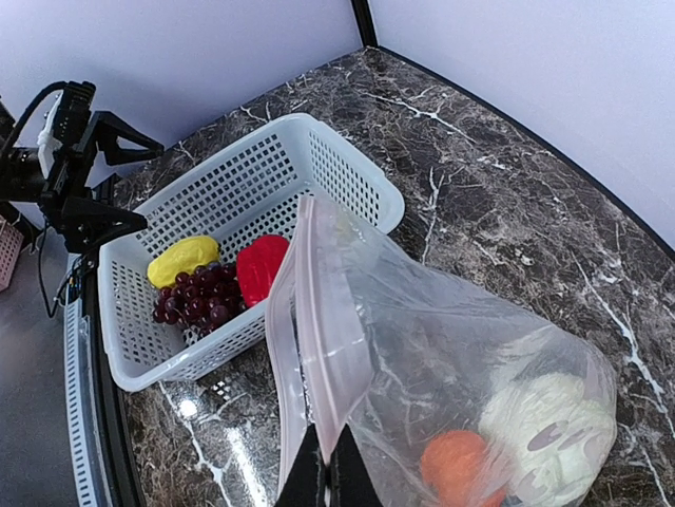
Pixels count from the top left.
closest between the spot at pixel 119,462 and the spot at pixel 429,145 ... the spot at pixel 119,462
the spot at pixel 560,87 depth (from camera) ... 39.8 centimeters
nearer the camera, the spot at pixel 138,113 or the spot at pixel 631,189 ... the spot at pixel 631,189
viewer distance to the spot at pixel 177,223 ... 48.6 centimeters
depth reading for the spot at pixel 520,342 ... 29.4 centimeters
